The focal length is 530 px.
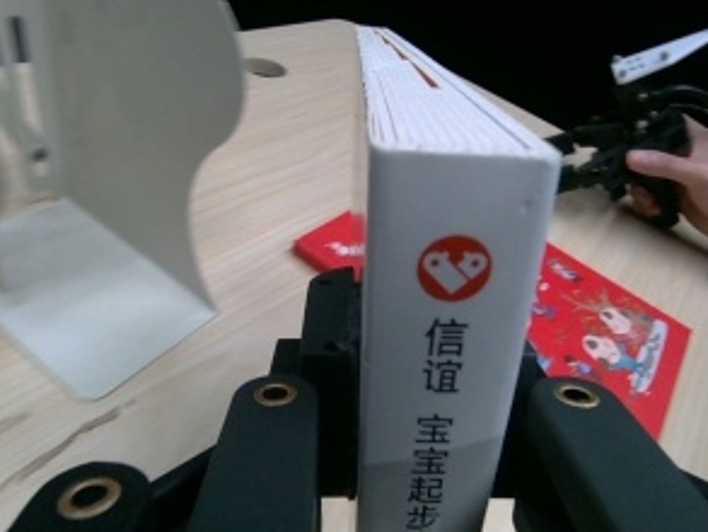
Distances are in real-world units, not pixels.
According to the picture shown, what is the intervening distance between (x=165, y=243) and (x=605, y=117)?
43.3 cm

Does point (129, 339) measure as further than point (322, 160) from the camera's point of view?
No

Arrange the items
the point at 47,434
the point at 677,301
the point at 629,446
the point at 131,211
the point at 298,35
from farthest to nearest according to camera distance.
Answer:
the point at 298,35 > the point at 677,301 > the point at 131,211 > the point at 47,434 > the point at 629,446

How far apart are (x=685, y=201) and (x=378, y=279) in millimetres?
523

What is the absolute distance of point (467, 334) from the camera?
0.195 feet

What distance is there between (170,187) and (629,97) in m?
0.408

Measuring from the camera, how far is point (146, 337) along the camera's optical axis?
274 millimetres

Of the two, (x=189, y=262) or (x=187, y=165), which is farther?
(x=189, y=262)

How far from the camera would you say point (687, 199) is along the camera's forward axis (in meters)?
0.474

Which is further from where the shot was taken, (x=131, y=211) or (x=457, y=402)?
(x=131, y=211)

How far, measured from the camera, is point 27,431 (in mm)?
224

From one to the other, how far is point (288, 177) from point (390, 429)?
0.371 meters

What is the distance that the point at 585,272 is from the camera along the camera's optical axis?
16.11 inches

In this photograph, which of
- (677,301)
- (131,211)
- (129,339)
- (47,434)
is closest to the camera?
(47,434)

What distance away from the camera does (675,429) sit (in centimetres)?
32.4

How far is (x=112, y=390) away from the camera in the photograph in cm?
24.8

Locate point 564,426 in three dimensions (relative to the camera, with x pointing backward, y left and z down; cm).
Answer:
(-6.6, -2.6, 2.0)

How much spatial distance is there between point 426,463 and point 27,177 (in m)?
0.323

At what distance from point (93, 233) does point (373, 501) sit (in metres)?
0.299

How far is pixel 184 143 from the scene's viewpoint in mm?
248

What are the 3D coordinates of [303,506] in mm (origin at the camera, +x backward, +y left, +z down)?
(-52, 5, 24)

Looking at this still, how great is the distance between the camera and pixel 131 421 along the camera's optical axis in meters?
0.239

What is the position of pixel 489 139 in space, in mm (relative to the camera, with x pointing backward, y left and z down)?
(-55, -14, -13)
